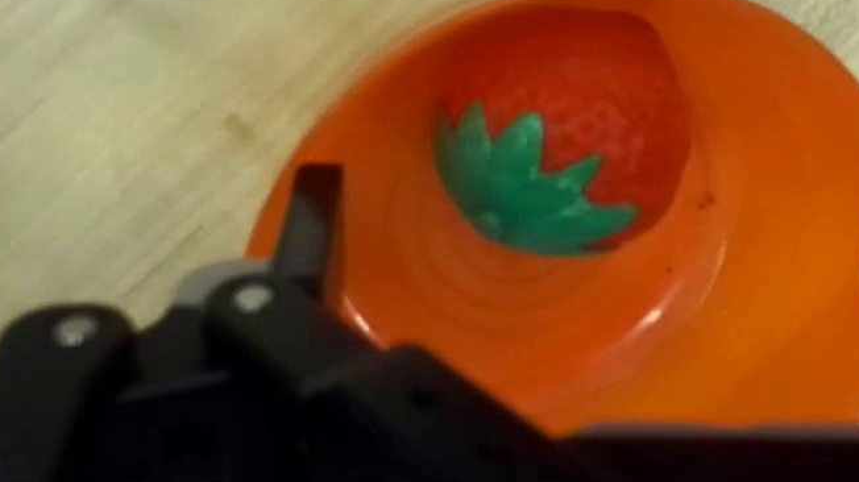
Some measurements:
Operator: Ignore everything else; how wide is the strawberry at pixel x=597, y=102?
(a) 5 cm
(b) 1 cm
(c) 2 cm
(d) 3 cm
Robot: (a)
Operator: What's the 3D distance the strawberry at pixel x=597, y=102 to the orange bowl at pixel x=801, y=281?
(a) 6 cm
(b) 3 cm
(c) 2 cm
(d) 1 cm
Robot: (a)
